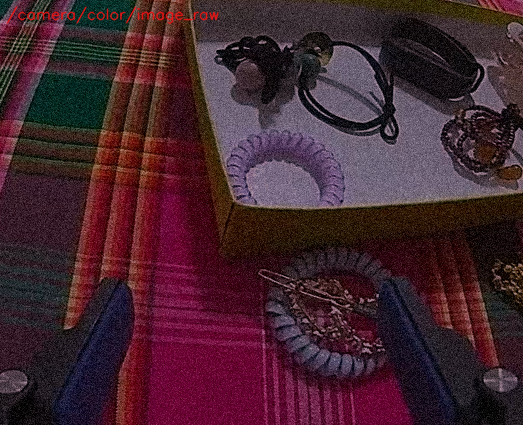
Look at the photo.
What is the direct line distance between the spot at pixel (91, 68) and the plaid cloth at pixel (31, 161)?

6.5 cm

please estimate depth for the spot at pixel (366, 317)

17.6 cm

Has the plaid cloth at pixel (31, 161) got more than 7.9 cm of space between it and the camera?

yes

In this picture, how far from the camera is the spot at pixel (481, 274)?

20.6 cm

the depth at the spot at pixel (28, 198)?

17.7 cm

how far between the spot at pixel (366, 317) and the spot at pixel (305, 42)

14.9 cm

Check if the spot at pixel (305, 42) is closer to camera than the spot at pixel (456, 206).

no

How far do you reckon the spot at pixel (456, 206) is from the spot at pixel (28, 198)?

17.4 cm

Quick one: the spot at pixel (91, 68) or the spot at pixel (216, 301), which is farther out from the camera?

the spot at pixel (91, 68)

